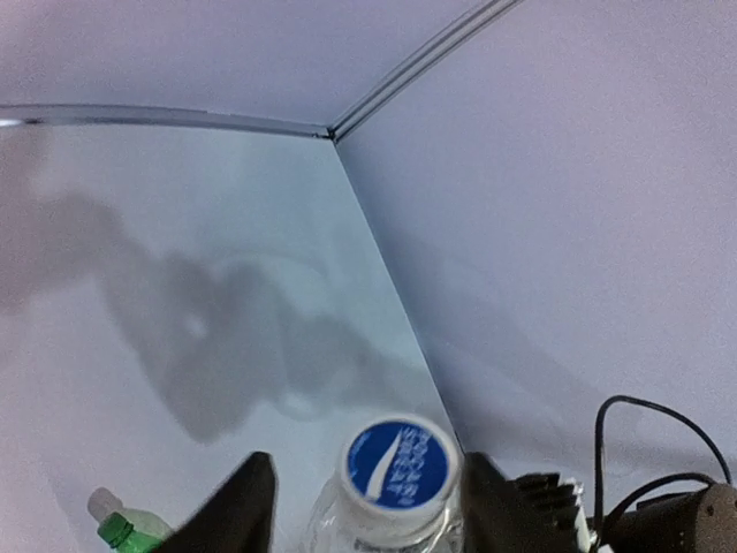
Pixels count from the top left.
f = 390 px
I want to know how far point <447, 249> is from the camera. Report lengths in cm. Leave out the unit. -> 67.2
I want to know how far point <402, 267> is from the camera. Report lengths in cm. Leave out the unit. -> 73.3
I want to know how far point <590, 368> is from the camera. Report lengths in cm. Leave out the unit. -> 53.8
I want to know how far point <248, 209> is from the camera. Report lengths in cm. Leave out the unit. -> 52.5
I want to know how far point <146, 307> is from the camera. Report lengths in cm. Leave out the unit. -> 37.4
